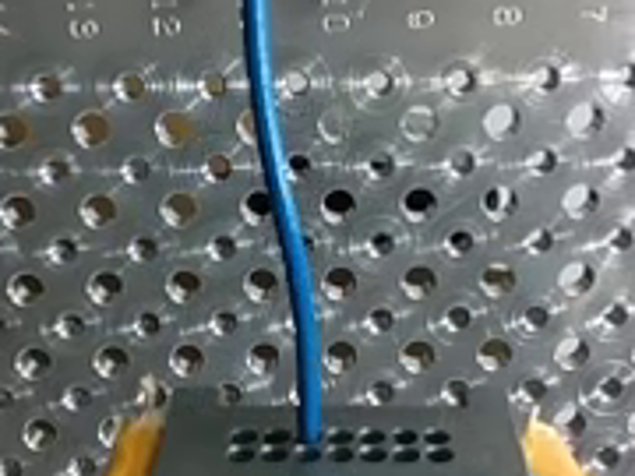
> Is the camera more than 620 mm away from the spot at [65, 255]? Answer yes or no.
No.
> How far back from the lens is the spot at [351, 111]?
260 mm.
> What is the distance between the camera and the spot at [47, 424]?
281 mm.
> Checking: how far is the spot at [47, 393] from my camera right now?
277 mm.
